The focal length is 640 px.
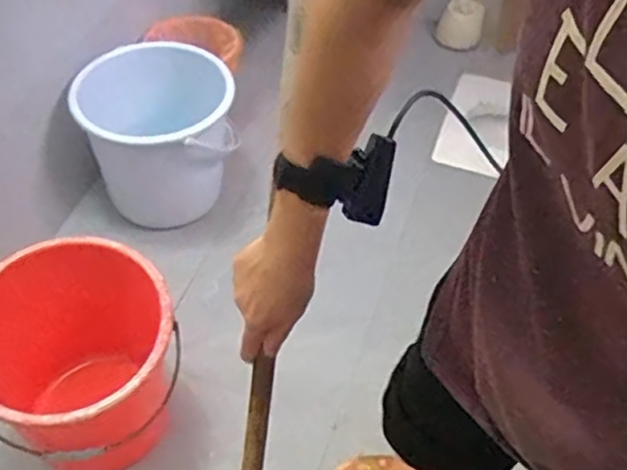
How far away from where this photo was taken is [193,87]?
1536mm

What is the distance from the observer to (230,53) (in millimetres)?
1762

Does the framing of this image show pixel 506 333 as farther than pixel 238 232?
No

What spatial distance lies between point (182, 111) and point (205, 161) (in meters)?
0.127

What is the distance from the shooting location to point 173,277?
146.0 cm

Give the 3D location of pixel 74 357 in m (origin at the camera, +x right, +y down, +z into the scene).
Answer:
(-0.489, 0.249, 1.255)

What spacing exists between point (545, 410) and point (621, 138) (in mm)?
206

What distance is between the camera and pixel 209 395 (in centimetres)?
126.9

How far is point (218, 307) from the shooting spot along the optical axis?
56.73 inches

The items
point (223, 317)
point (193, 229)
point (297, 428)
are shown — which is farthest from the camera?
point (193, 229)

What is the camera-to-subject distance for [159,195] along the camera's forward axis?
1.495m

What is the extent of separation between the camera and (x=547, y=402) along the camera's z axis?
365 millimetres

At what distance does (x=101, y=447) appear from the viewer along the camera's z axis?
3.264ft

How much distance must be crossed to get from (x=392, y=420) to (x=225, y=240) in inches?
36.43

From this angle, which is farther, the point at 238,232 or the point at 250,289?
the point at 238,232

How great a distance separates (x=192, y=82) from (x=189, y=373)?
0.698m

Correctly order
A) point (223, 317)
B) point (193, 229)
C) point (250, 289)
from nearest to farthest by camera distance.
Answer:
point (250, 289), point (223, 317), point (193, 229)

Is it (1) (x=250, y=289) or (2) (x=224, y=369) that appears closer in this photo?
(1) (x=250, y=289)

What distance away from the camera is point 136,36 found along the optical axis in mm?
1788

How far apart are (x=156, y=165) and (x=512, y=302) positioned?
1.198 m

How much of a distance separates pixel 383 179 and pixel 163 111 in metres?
1.069

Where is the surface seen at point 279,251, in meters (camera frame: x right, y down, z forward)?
(-0.029, 0.014, 0.526)

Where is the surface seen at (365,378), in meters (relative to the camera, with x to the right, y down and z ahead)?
(0.099, 0.283, 1.263)
